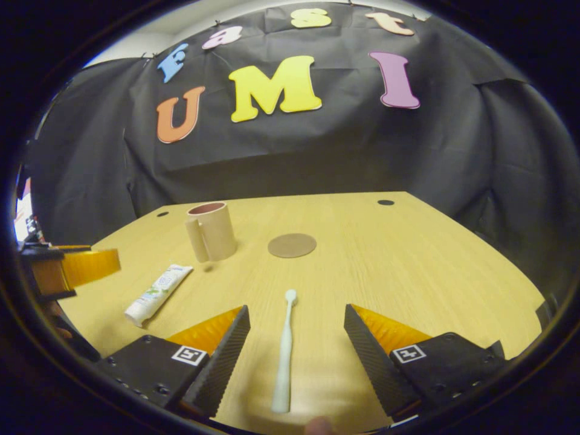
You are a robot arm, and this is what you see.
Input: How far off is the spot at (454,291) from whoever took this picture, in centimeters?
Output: about 16.4 centimeters
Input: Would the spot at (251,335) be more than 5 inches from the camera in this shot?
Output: yes
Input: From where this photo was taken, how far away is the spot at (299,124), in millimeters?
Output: about 601 millimeters
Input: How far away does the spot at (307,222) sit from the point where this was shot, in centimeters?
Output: about 45.0 centimeters
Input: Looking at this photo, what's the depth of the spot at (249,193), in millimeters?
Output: about 739 millimeters
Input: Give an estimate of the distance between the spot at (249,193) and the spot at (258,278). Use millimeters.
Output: about 531 millimeters
